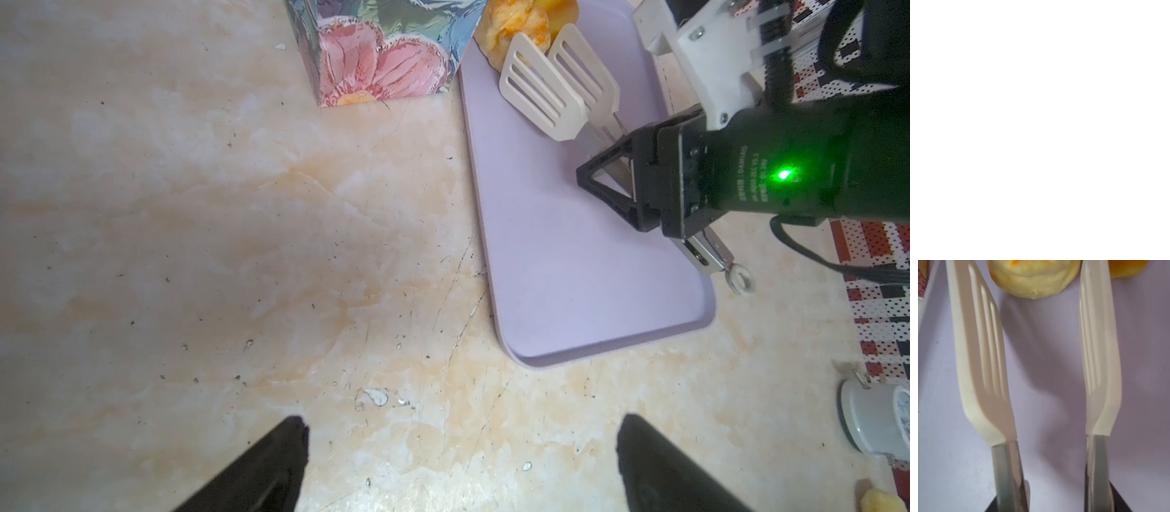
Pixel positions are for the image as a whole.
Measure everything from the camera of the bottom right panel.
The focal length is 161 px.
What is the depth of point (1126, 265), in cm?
10.5
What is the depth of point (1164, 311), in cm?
12.4
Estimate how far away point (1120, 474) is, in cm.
12.7
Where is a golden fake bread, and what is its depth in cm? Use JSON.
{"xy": [1033, 274], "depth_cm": 8.9}
